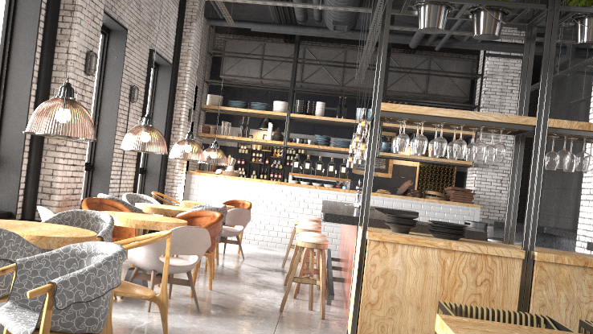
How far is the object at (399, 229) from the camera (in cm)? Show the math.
Edges: (386, 223), (416, 223)
Real size ≈ 23.9 cm
Size in pixels = 416 - 386 = 30 px
Focal length ≈ 710 px
Distance from the camera = focal length * real size / size in pixels = 710 * 23.9 / 30 = 565.6 cm
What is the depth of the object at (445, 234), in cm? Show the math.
Edges: (429, 232), (464, 234)
Real size ≈ 28.4 cm
Size in pixels = sqrt((464 - 429)^2 + (234 - 232)^2) = 35 px
Distance from the camera = focal length * real size / size in pixels = 710 * 28.4 / 35 = 576.1 cm
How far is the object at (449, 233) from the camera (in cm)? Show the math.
Edges: (429, 233), (465, 234)
Real size ≈ 28.4 cm
Size in pixels = sqrt((465 - 429)^2 + (234 - 233)^2) = 36 px
Distance from the camera = focal length * real size / size in pixels = 710 * 28.4 / 36 = 560.1 cm
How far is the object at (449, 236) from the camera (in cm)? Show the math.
Edges: (432, 235), (464, 236)
Real size ≈ 25.0 cm
Size in pixels = sqrt((464 - 432)^2 + (236 - 235)^2) = 32 px
Distance from the camera = focal length * real size / size in pixels = 710 * 25.0 / 32 = 554.7 cm
